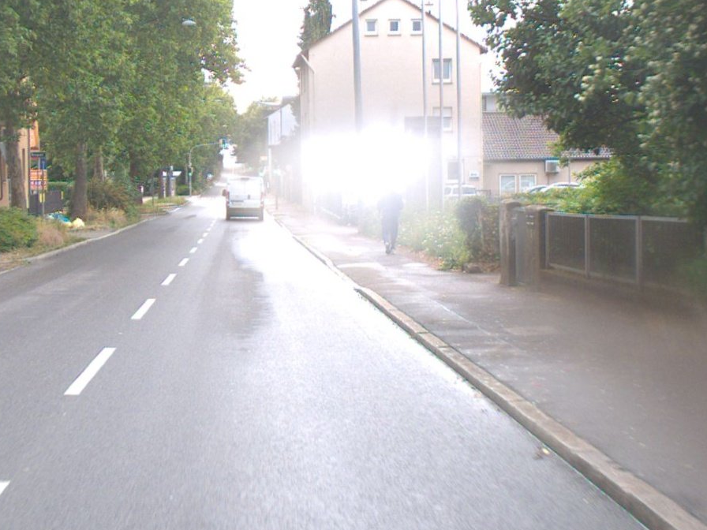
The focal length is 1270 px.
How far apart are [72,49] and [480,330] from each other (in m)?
24.8

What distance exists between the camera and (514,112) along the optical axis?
17.8 meters

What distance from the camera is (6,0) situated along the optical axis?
87.8 ft

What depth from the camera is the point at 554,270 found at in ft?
60.1

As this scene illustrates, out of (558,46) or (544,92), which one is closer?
(558,46)

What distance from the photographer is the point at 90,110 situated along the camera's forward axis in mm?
47087

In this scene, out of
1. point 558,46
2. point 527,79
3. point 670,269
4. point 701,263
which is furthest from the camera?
point 527,79

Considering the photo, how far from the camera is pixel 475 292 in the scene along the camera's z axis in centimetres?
1929

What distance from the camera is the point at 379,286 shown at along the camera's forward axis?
20.4 metres

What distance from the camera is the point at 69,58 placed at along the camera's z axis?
34.4 meters

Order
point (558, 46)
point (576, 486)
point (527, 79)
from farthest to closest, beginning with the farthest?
point (527, 79)
point (558, 46)
point (576, 486)

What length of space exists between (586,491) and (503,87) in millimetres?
10238

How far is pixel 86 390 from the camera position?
9.95 metres

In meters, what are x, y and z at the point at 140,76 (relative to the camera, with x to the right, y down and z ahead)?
(-8.32, -7.01, 49.20)

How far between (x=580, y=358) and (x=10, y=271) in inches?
627

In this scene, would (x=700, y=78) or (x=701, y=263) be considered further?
(x=701, y=263)

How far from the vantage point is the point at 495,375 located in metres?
10.6

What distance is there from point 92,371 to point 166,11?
143 ft

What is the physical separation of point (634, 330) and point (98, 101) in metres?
36.4

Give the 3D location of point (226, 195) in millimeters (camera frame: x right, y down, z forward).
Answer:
(-6655, -3481, 66649)

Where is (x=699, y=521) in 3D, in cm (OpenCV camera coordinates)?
(155, 110, 591)

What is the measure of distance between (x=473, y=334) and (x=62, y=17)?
79.2ft

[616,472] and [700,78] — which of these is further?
[700,78]
